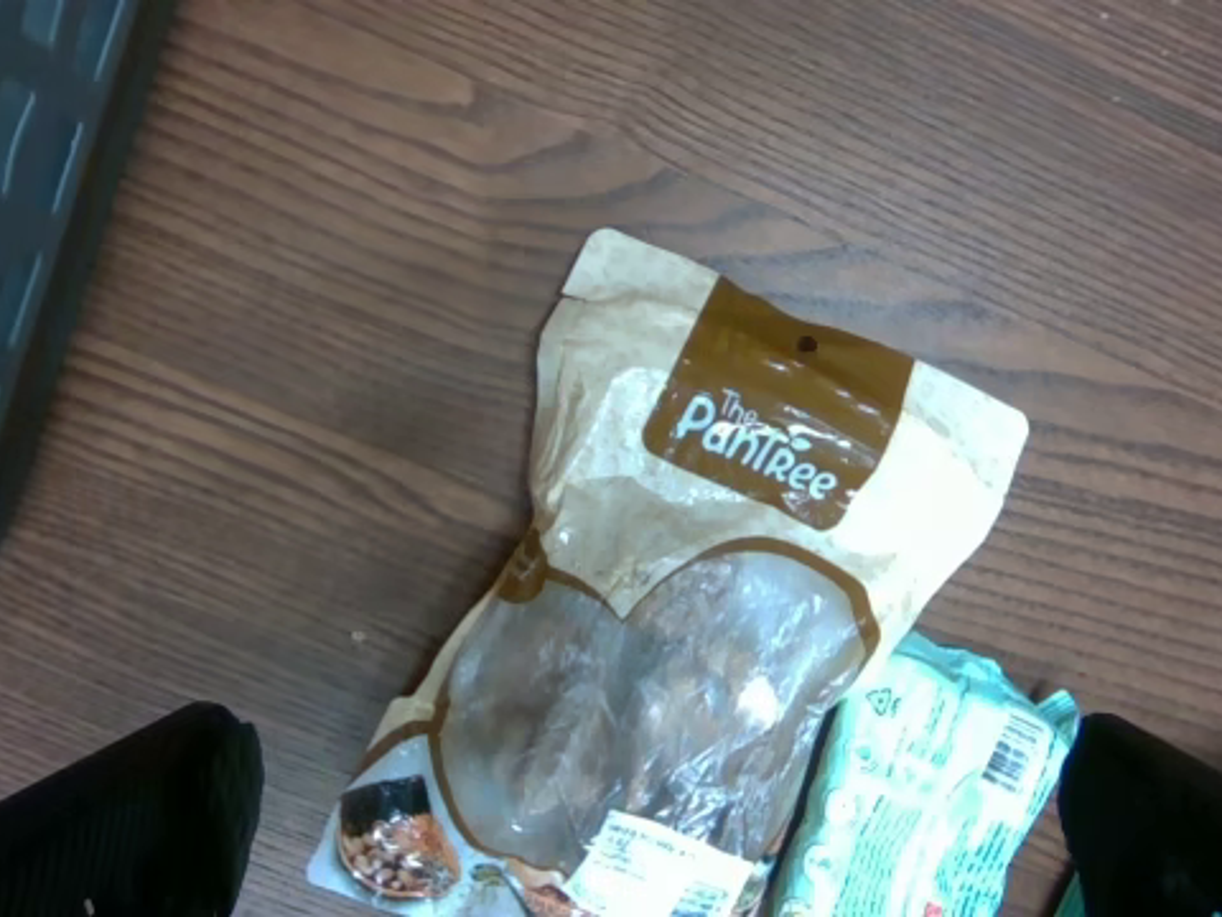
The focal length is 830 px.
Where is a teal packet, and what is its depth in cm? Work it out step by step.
Pixel: (927, 790)
Edge pixels: (817, 763), (1022, 841)
Span in the image = √((1022 - 817)² + (841 - 763)²) = 219 px
Physical span ≈ 7.3 cm
Depth = focal length × physical span / span in the image = 830 × 7.3 / 219 = 27.7 cm
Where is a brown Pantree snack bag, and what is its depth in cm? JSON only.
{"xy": [698, 635], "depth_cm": 24.6}
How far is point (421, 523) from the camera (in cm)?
27.4
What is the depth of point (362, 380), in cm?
27.0
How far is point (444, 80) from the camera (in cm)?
26.7
